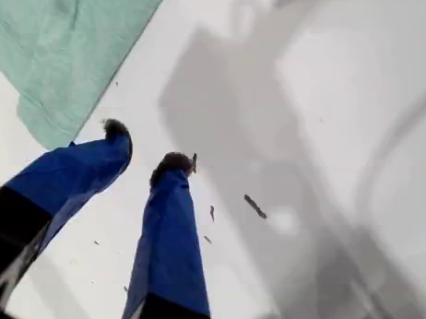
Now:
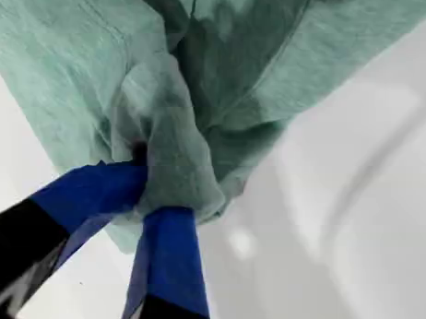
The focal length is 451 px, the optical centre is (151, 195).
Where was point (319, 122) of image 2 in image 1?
out of view
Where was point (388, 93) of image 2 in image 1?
out of view
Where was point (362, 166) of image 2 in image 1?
out of view
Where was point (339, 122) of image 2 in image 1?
out of view
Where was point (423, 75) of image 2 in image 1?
out of view
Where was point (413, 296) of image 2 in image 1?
out of view
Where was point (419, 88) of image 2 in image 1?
out of view
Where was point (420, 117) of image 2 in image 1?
out of view
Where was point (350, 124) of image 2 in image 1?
out of view
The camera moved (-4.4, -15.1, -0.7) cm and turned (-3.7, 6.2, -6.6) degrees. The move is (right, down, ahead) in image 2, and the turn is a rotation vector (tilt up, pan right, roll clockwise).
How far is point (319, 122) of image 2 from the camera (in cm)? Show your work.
Match in image 1: out of view, so can't triangulate
Depth by eye: about 18.4 cm
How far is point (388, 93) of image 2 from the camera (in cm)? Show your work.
Match in image 1: out of view, so can't triangulate
Depth by eye: about 17.1 cm
